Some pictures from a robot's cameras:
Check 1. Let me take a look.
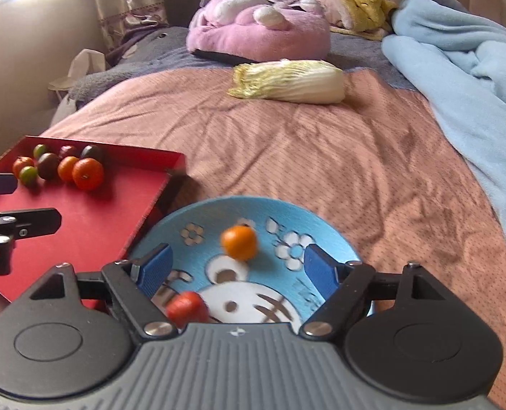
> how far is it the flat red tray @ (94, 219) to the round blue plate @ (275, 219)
20.0 cm
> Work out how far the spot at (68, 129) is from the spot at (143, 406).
51.0 cm
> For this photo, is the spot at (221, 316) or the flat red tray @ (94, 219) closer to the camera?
the spot at (221, 316)
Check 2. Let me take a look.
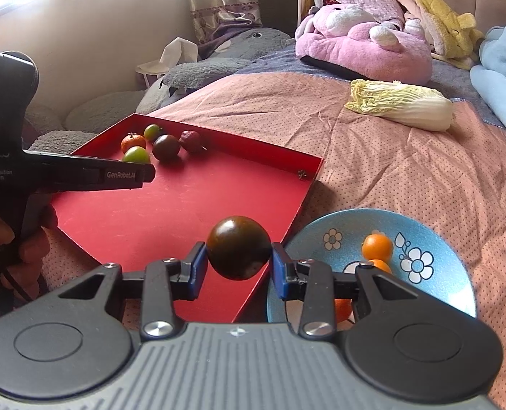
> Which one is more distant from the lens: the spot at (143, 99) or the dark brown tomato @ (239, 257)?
the spot at (143, 99)
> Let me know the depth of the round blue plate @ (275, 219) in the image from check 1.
26.6 cm
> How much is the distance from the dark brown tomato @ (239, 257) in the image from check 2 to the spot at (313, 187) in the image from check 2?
20.4 cm
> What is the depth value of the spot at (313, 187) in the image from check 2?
30.9 cm
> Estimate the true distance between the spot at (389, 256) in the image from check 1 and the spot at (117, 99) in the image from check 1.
52.5 cm
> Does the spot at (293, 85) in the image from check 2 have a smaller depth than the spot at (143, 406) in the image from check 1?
no
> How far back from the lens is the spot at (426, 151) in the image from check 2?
36.2 cm
